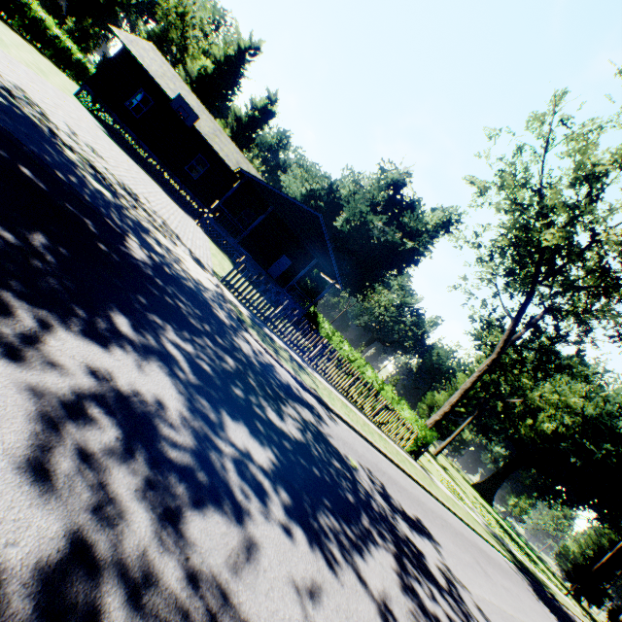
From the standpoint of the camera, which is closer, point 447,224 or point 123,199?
point 123,199

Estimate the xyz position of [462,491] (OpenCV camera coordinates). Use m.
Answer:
(15.09, 18.00, 31.05)

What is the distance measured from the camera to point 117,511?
198 centimetres

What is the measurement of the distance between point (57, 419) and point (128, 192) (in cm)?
1018

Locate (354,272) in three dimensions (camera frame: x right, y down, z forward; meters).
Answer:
(5.59, -4.96, 40.22)

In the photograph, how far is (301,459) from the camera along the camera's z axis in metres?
4.96

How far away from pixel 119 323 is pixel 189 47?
85.5 meters

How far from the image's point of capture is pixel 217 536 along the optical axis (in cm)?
246

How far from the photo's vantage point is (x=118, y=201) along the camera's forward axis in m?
7.88

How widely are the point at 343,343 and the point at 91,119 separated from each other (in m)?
22.4

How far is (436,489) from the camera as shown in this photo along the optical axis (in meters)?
15.1

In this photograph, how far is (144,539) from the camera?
199cm

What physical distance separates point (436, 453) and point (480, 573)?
1456 inches

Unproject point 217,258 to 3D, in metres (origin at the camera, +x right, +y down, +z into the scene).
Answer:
(-4.74, -2.68, 15.73)

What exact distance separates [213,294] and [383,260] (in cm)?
3379

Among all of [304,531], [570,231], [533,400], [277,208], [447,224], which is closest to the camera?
[304,531]

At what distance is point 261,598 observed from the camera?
93.3 inches

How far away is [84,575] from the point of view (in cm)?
160

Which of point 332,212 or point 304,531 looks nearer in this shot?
point 304,531

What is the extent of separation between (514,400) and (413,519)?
4309 centimetres

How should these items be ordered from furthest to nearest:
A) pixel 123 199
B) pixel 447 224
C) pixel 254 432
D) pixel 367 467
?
pixel 447 224, pixel 123 199, pixel 367 467, pixel 254 432

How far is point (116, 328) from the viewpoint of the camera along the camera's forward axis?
11.6 feet
